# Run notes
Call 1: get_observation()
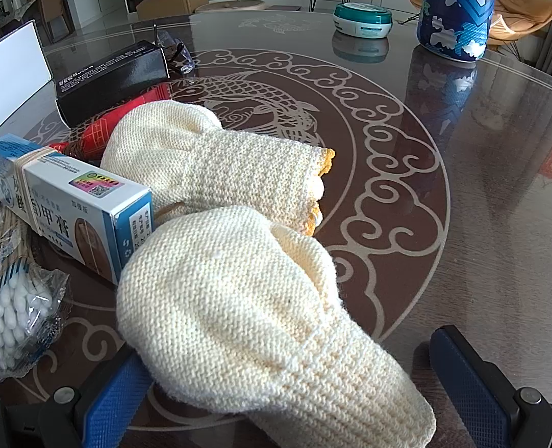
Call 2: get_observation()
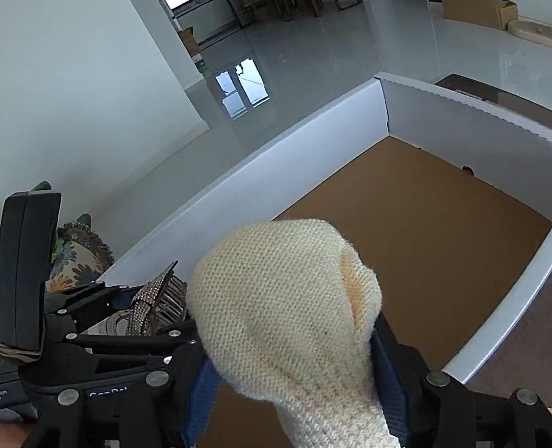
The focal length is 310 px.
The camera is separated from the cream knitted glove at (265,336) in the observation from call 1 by 0.070 m.
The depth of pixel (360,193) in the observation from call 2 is 0.411 m.
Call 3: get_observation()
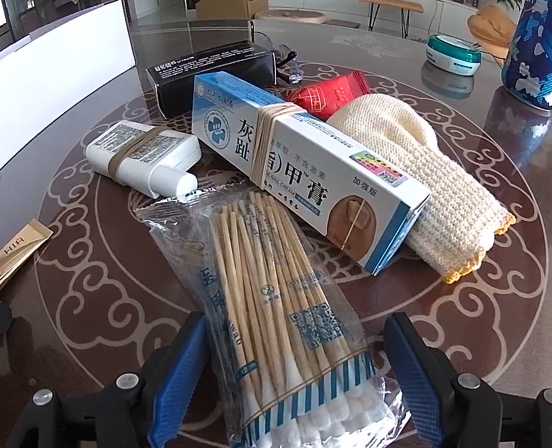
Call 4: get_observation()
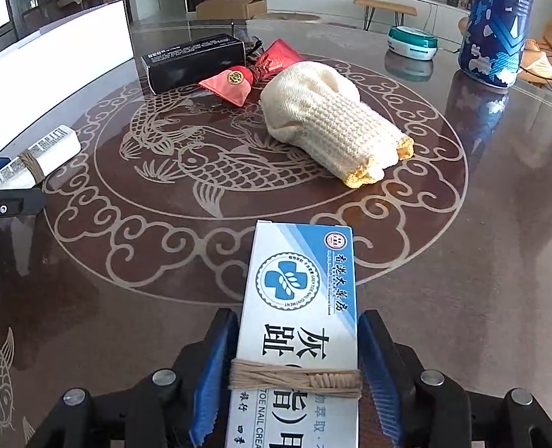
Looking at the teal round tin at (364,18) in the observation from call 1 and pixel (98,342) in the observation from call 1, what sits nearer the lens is pixel (98,342) in the observation from call 1.
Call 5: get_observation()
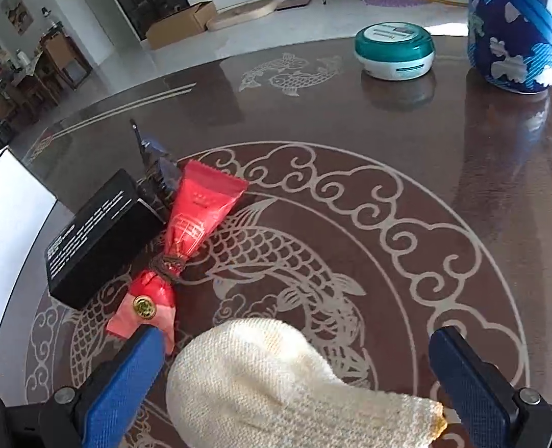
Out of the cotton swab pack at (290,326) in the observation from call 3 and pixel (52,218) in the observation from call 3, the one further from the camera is pixel (52,218) in the observation from call 3.
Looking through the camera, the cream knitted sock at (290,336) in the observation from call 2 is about 0.089 m away.
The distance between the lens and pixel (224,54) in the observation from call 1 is 0.285 m.
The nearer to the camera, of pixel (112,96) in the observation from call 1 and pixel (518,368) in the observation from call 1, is pixel (518,368) in the observation from call 1.
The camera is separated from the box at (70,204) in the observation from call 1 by 0.104 m.
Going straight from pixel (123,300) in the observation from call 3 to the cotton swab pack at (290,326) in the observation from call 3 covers 0.085 m.
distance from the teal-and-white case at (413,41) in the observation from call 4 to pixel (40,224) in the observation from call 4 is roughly 0.445 m
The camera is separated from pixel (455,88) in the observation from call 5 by 0.210 m.
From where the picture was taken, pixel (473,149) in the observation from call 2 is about 0.323 m away.
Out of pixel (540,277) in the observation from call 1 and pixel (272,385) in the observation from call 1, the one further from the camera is pixel (540,277) in the observation from call 1.
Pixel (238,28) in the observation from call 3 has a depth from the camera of 0.429 m.
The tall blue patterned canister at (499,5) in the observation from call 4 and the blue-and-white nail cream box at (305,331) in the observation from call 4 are 0.405 m apart.
